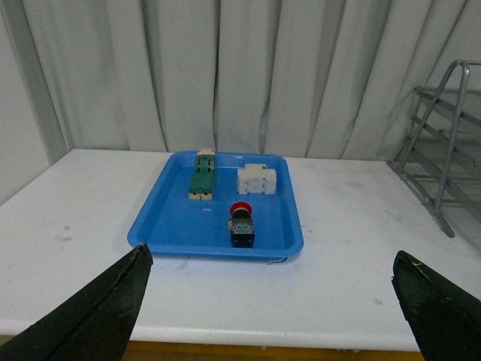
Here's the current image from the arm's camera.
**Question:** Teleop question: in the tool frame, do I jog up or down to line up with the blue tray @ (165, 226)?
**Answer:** Down.

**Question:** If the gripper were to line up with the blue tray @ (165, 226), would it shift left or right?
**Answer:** left

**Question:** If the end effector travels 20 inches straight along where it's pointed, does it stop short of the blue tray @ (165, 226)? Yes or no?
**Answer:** No.

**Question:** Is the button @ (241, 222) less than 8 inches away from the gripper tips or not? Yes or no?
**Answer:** No.

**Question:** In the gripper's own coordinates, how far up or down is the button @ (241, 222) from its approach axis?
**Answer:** 8.6 inches down.

